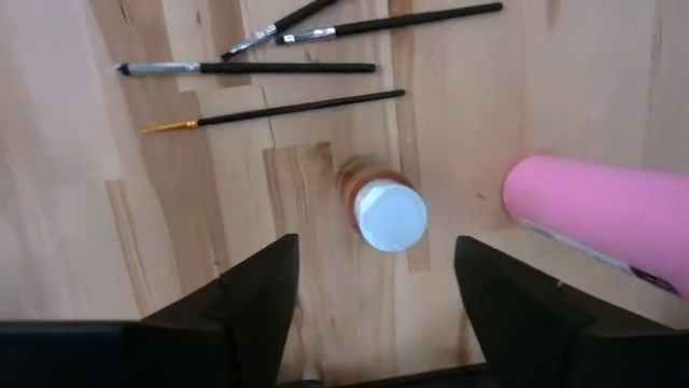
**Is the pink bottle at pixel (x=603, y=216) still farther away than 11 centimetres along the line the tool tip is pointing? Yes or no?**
no

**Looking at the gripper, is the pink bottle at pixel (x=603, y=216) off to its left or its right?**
right

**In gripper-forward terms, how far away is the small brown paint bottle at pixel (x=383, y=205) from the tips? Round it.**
3 centimetres

